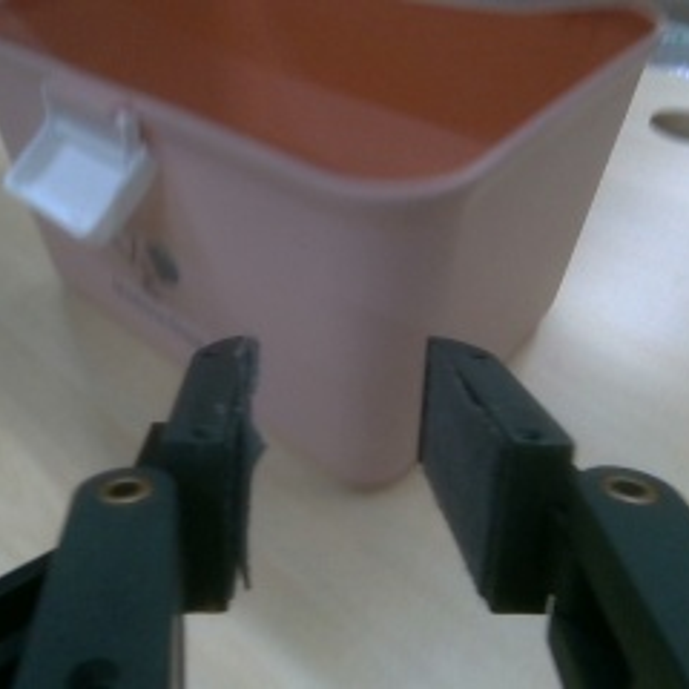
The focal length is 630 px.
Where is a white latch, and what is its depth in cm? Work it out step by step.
Location: (81, 173)
Edges: (54, 225), (113, 113)
Span in the image = √((113 − 54)² + (225 − 113)²) = 127 px
Real span ≈ 3.7 cm
Depth = focal length × real span / span in the image = 630 × 3.7 / 127 = 18.4 cm
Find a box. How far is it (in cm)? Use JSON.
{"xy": [363, 288], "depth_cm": 15.7}
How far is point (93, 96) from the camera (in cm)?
17.7
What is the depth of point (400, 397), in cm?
18.8
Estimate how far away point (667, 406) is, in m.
0.249
